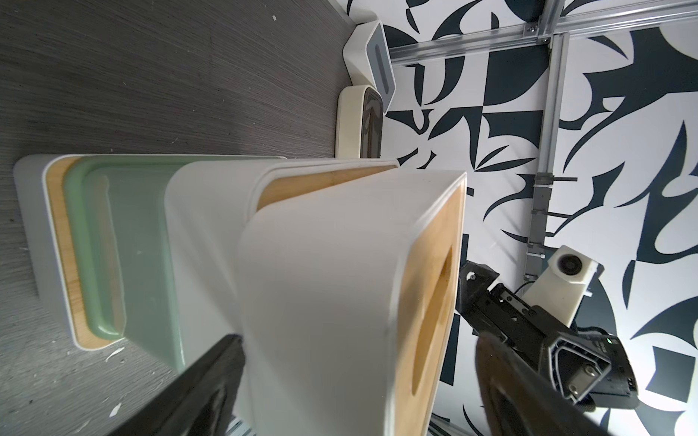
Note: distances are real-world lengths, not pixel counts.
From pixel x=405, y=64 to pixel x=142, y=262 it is 0.824 meters.
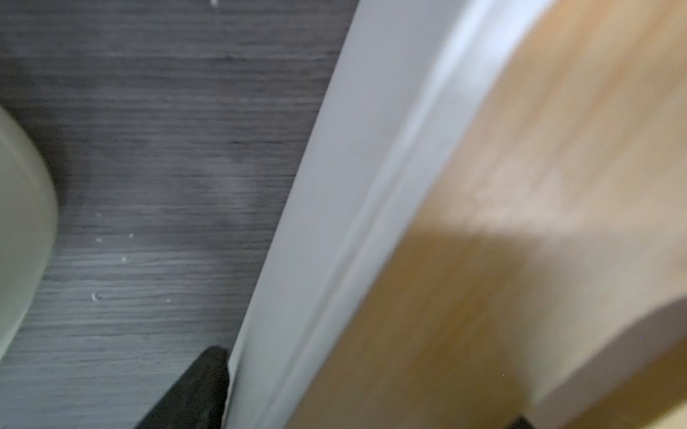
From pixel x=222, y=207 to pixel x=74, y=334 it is 0.085 meters.
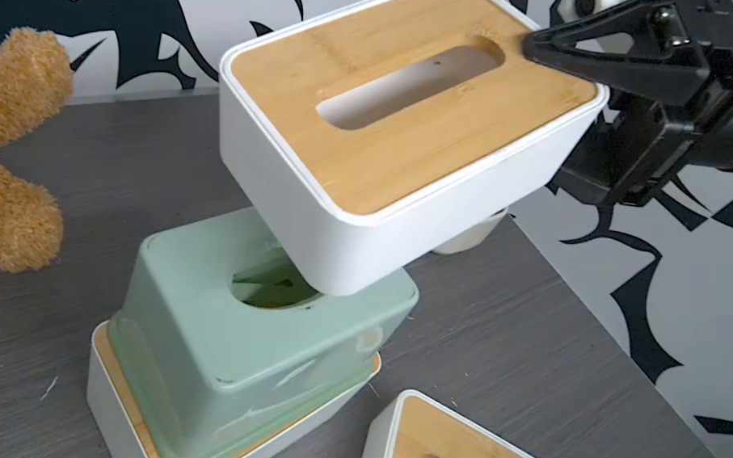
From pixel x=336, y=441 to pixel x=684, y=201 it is 0.548 meters.
